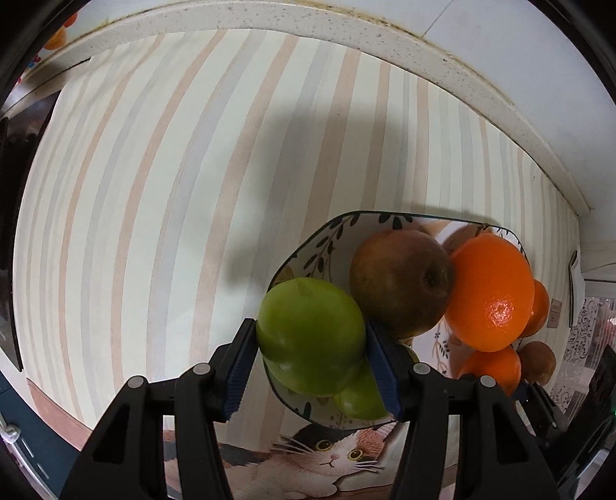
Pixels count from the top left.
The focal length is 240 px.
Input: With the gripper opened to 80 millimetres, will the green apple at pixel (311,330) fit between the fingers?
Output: yes
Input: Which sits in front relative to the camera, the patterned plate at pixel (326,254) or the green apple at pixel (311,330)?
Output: the green apple
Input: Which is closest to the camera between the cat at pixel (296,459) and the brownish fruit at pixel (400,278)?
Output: the brownish fruit
